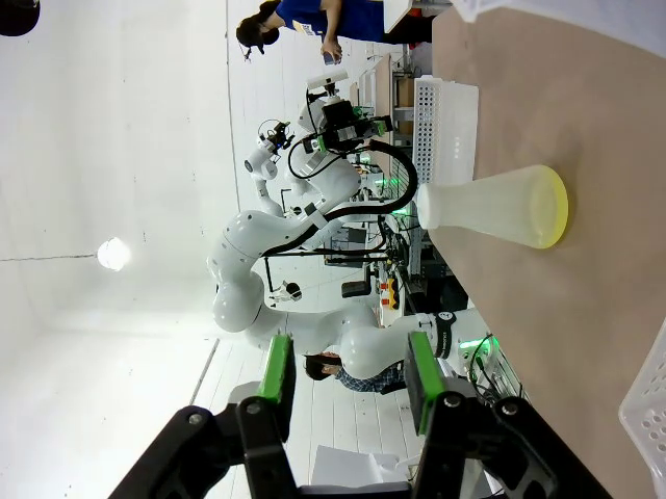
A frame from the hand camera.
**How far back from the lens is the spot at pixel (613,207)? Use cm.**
29.7 centimetres

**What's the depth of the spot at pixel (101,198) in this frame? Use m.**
3.976 metres

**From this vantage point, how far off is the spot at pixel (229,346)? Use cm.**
347.2 centimetres

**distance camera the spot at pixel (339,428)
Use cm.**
255.5 centimetres

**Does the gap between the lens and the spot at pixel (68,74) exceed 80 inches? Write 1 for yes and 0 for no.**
1

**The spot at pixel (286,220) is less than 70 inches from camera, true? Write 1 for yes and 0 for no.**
1

